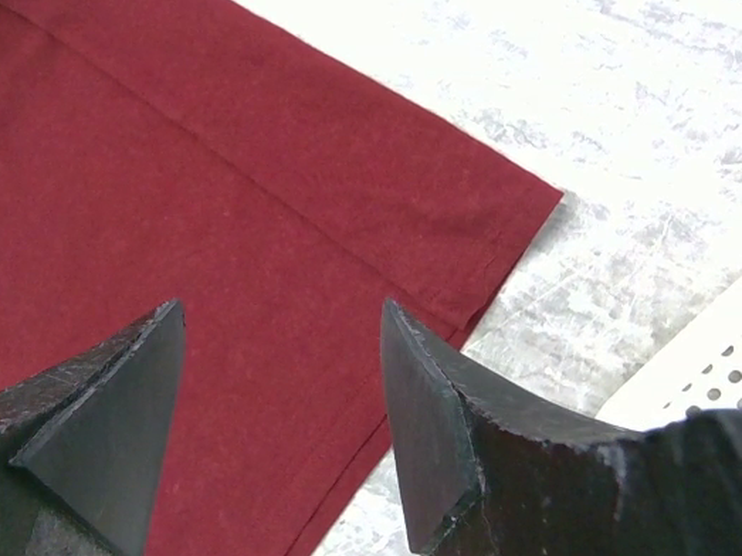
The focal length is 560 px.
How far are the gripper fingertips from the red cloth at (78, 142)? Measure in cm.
23.0 cm
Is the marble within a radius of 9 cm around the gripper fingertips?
nope
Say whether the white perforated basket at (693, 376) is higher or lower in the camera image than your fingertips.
lower
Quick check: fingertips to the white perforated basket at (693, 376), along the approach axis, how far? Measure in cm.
3.5 cm
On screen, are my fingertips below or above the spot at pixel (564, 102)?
below
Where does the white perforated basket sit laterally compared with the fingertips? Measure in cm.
right 18.4 cm
